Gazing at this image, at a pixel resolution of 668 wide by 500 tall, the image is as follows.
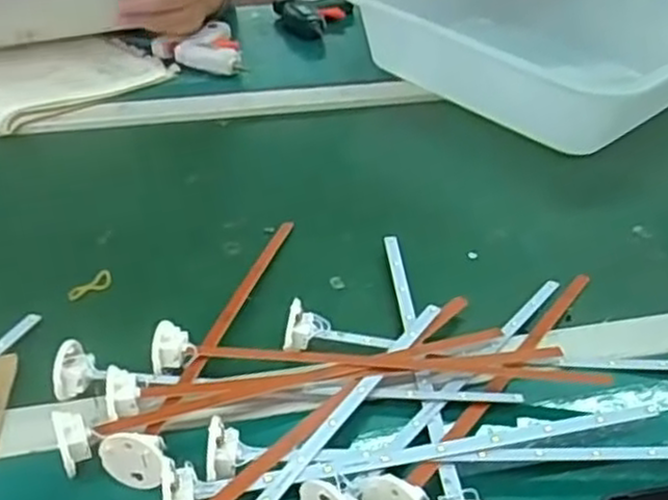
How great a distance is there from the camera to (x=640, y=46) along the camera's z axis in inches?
34.75

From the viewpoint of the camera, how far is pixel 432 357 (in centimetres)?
51.9

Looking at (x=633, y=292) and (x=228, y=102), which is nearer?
(x=633, y=292)

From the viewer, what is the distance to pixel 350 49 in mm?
1050

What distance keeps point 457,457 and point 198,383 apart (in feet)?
0.56

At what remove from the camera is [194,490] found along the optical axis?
41.1cm

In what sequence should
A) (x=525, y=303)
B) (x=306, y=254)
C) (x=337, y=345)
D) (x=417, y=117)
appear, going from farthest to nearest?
(x=417, y=117) > (x=306, y=254) > (x=525, y=303) > (x=337, y=345)

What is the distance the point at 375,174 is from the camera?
73.9 centimetres

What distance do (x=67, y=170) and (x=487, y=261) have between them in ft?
1.33

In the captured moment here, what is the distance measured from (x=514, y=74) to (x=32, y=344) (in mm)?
526

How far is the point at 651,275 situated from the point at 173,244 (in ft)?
1.30

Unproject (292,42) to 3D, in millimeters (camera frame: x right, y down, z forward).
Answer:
(-54, -280, 1063)

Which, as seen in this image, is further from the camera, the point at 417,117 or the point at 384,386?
the point at 417,117

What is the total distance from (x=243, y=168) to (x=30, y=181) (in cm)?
19.9

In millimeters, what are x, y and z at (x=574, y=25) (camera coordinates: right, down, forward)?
(294, -273, 944)

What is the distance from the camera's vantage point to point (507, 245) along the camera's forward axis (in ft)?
2.14

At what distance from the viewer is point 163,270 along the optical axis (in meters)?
0.63

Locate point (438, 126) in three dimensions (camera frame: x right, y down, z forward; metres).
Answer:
(0.112, -0.131, 0.826)

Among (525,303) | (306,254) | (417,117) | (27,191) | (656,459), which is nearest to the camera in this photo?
(656,459)

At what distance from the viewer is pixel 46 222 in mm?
682

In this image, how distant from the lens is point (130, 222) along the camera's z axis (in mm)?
678

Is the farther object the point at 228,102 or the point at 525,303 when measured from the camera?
the point at 228,102

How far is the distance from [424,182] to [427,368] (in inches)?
10.08
